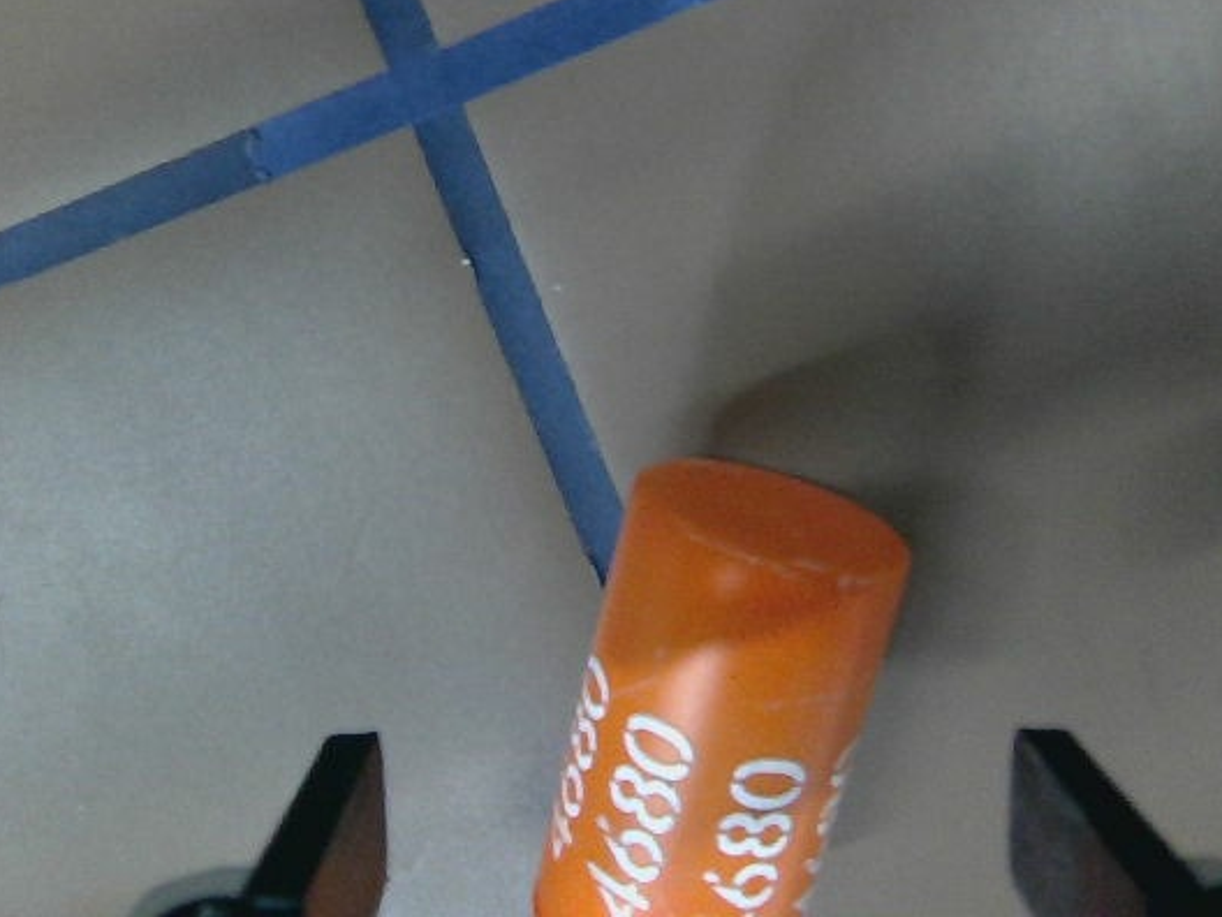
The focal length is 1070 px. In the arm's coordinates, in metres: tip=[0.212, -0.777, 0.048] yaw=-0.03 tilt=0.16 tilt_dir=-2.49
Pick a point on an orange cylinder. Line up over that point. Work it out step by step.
Orange cylinder: at (757, 587)
Going straight down, the gripper lands at: (705, 744)
Offset right in the image ≈ 0.008 m
Offset up in the image ≈ 0.025 m
Image right, in the arm's axes = (cos(yaw), sin(yaw)) = (cos(-0.03), sin(-0.03)) = (1.000, -0.030)
Image up, in the arm's axes = (-sin(yaw), cos(yaw)) = (0.030, 1.000)
Move = offset right · image right + offset up · image up = 0.008 · (1.000, -0.030) + 0.025 · (0.030, 1.000) = (0.009, 0.025) m
Target = tip + move = (0.212, -0.777) + (0.009, 0.025) = (0.221, -0.752) m
Length of the move = √(0.009² + 0.025²) = 0.027 m
Lined up already (within 0.02 m)? 0.027 ≥ 0.02, so no
